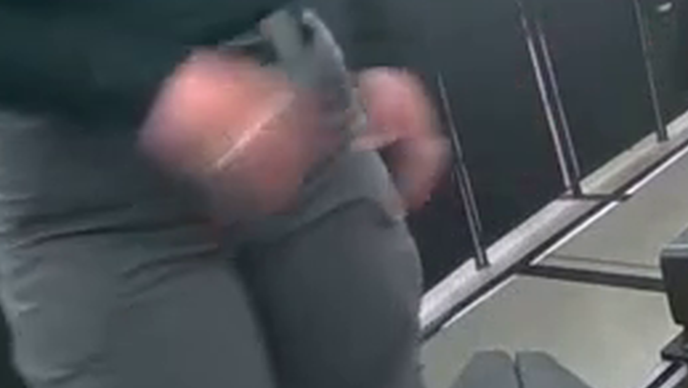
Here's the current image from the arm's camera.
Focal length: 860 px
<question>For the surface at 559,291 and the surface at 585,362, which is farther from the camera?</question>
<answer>The surface at 559,291 lies farther out.</answer>
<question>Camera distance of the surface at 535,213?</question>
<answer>Estimated at 3.30 m.</answer>
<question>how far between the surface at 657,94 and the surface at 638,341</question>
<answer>I'd say 1.49 m.</answer>
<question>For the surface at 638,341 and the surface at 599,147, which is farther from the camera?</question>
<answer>The surface at 599,147, I'd say.</answer>
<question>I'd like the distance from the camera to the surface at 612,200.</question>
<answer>Estimated at 3.34 m.</answer>
